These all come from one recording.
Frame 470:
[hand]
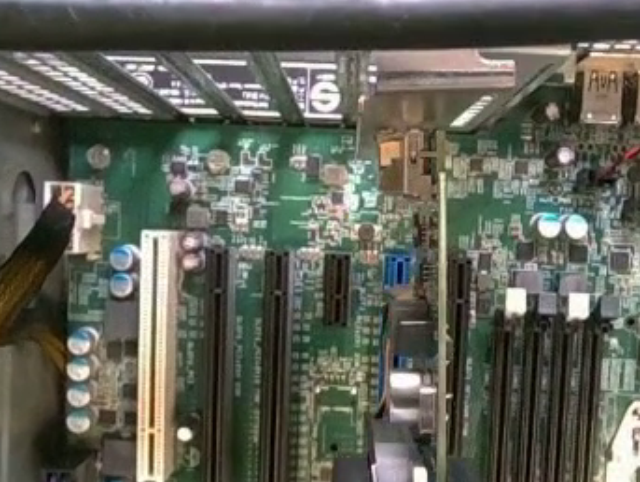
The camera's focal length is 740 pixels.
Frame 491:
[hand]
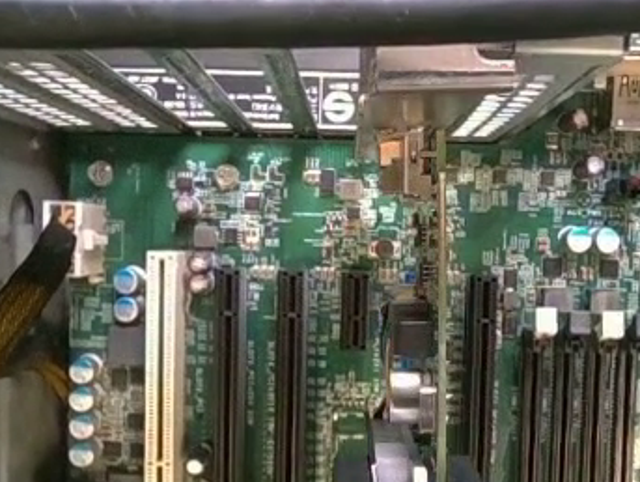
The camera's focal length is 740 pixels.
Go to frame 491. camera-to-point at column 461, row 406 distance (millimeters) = 240
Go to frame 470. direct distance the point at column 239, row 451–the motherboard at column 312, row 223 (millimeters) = 84
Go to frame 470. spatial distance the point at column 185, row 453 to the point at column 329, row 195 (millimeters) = 104
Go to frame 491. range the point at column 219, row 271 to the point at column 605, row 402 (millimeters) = 133
